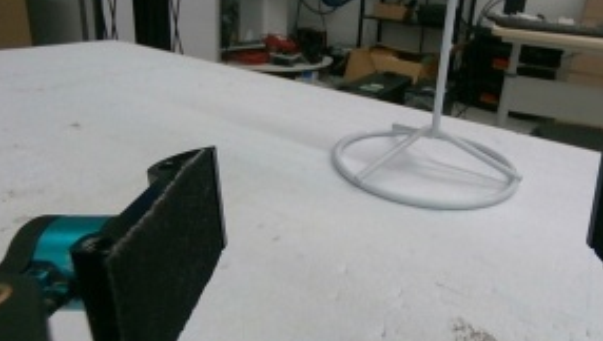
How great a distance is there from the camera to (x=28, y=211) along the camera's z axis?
0.258 m

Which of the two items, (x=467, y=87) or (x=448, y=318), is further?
(x=467, y=87)

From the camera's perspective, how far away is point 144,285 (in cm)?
7.2

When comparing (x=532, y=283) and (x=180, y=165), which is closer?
(x=180, y=165)

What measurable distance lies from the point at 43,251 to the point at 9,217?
0.674 feet

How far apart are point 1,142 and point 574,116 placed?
1905 mm

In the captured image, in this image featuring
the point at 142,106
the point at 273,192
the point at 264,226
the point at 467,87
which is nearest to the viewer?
the point at 264,226

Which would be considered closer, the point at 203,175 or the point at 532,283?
the point at 203,175

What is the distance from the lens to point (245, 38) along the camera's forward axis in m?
3.277

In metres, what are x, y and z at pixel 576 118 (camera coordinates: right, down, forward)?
(1.106, -0.207, 1.715)

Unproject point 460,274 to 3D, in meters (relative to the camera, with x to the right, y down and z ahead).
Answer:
(0.077, 0.051, 0.216)

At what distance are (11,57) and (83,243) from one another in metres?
0.605

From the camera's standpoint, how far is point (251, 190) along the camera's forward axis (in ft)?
0.948

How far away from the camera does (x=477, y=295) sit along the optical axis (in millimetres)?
202

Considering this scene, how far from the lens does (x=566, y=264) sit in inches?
8.88

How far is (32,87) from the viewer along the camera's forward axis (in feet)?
1.532

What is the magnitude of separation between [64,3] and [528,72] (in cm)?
227.4

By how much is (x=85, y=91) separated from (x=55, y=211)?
0.783 feet

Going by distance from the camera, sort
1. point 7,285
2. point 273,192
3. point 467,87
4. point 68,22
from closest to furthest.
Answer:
1. point 7,285
2. point 273,192
3. point 68,22
4. point 467,87

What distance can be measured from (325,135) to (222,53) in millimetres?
2773

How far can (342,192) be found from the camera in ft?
0.956

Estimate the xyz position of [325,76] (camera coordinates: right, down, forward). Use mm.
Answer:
(175, -654, 3176)

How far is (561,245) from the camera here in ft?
0.793
